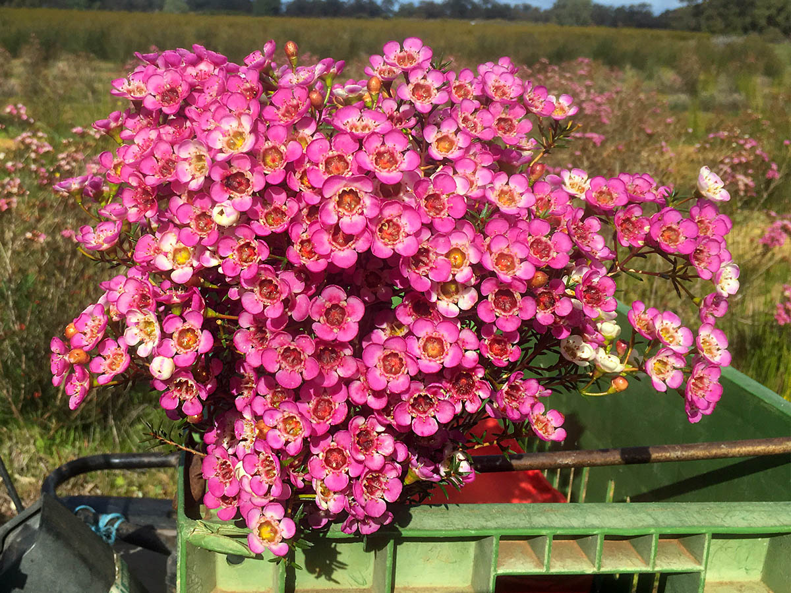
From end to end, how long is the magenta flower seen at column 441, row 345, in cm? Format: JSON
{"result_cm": 2.7}
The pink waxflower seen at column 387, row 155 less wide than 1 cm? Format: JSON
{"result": false}
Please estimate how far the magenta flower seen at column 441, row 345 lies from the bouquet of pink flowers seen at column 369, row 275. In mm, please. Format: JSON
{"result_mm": 43}
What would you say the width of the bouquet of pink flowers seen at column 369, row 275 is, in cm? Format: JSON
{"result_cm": 25.6}
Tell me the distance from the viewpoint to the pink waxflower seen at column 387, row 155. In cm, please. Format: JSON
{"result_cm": 39.5}
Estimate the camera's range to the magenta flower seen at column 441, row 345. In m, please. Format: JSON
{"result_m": 0.402}
